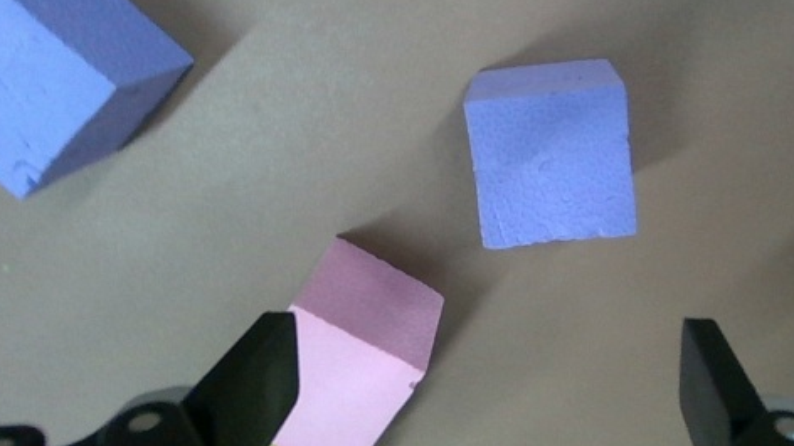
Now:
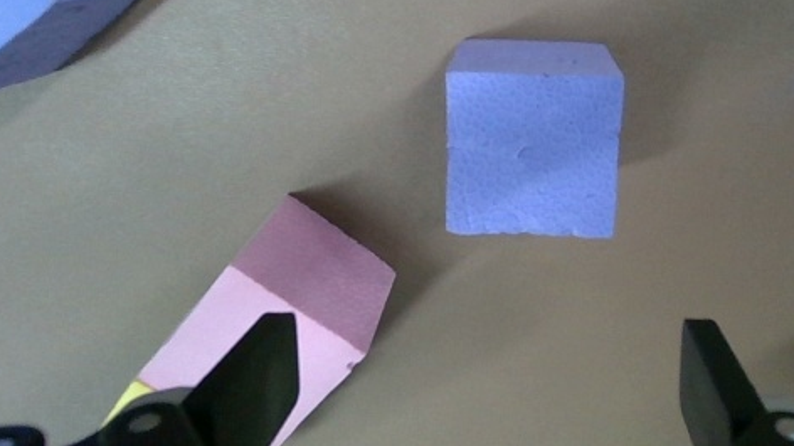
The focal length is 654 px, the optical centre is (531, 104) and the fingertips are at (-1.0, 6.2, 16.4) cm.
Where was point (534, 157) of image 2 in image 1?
[553, 169]
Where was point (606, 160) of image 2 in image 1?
[619, 163]
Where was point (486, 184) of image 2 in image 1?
[514, 199]
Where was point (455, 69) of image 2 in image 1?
[471, 99]
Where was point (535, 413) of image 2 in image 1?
[591, 417]
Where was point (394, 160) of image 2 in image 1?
[428, 192]
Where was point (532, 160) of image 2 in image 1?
[552, 172]
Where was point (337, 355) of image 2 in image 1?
[398, 377]
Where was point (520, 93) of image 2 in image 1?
[533, 112]
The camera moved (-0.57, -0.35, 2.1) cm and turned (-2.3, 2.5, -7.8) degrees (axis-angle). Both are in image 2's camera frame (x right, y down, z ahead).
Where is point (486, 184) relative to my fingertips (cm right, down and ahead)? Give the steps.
In image 1: (514, 199)
Lens distortion: small
Corrected for the turn = (514, 199) rotated by (2.3, -2.5, 7.8) degrees = (475, 168)
Shift in y = 168 - 184 = -16 px
Pixels from centre = 168 - 104 = 64 px
Depth = (focal length * move down - pixels from centre * move ahead) / shift = (654 * (-0.35) - 64 * 2.1) / (-16) = (-228.9 - 134.4) / (-16) = -363.3 / (-16) = 22.7 cm
Right of the camera = (x - centre x) * depth / focal length = (486 - 531) * 22.7 / 654 = -1.6 cm
Down from the camera = (y - centre y) * depth / focal length = (184 - 104) * 22.7 / 654 = 2.8 cm
Offset = (right, down, depth) - fingertips = (-1.6, 2.8, 22.7) - (-1.0, 6.2, 16.4) = (-0.6, -3.4, 6.3) cm
Would closing now pinch that exact spot? no
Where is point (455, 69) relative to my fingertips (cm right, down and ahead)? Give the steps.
In image 1: (471, 99)
Lens distortion: small, but the point shifts too little to triangulate reliably
Depth ≈ 21.4 cm
Right of the camera = (x - centre x) * depth / focal length = (455 - 531) * 21.4 / 654 = -2.5 cm
Down from the camera = (y - centre y) * depth / focal length = (69 - 104) * 21.4 / 654 = -1.1 cm
Offset = (right, down, depth) - fingertips = (-2.5, -1.1, 21.4) - (-1.0, 6.2, 16.4) = (-1.5, -7.3, 5.0) cm
Would closing now pinch that exact spot? no
